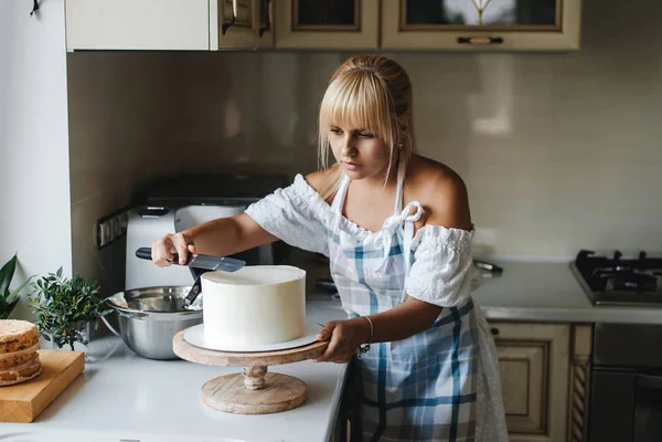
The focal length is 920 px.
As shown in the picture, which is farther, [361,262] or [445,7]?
[445,7]

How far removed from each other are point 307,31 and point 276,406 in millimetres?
1294

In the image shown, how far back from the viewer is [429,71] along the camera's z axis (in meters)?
2.90

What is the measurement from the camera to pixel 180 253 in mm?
1717

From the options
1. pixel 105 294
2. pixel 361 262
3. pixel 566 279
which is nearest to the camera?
pixel 361 262

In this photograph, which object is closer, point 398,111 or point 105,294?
point 398,111

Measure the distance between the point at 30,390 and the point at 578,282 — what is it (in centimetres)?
165

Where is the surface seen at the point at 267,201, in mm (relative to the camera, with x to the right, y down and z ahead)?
(-136, -41, 1970)

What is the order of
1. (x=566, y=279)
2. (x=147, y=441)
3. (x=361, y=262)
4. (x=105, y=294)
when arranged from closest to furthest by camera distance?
(x=147, y=441) < (x=361, y=262) < (x=105, y=294) < (x=566, y=279)

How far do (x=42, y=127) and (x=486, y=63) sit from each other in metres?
1.46

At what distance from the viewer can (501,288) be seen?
260cm

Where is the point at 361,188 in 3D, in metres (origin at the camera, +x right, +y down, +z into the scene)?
(0.06, -0.07, 1.89)

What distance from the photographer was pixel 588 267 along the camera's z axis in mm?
2748

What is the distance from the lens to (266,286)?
1.52m

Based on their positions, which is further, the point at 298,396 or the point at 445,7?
the point at 445,7

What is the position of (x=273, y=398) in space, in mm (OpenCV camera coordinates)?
(-101, 308, 1604)

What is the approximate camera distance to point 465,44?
2533 mm

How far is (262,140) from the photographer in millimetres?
2998

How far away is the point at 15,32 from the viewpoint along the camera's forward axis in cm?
197

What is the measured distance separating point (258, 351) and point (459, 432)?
22.6 inches

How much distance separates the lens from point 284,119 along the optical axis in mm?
2977

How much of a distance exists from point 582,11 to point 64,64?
1.39 meters

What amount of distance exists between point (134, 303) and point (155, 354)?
0.17m
